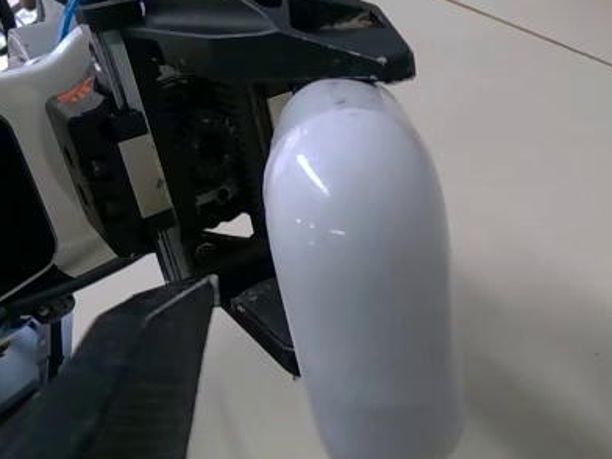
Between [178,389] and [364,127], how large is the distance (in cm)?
4.2

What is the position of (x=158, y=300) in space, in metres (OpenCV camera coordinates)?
(-0.019, 0.009, 0.083)

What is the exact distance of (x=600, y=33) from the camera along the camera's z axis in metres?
0.35

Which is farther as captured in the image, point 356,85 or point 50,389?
point 356,85

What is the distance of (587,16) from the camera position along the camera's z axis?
372 mm

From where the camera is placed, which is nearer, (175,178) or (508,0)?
(175,178)

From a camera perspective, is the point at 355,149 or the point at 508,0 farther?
the point at 508,0

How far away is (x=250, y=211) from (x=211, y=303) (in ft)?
0.26

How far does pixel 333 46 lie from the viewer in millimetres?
96

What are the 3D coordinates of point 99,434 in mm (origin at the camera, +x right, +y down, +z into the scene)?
(-21, 21, 64)

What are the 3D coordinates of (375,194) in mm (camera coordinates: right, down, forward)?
(9, -4, 76)

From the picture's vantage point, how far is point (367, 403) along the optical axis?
8.3cm

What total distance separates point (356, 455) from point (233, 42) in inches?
2.79

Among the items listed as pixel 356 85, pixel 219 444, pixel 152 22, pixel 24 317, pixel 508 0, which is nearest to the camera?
pixel 356 85

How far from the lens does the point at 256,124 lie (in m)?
0.14

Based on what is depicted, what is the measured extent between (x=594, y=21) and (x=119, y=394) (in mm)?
389

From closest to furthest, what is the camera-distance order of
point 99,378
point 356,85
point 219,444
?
point 99,378 < point 356,85 < point 219,444

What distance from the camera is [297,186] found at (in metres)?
0.08

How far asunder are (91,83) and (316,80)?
80mm

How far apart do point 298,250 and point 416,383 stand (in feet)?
0.08

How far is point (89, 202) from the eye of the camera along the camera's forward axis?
6.05 inches

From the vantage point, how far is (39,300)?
168mm

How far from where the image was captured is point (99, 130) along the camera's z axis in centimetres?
14.4
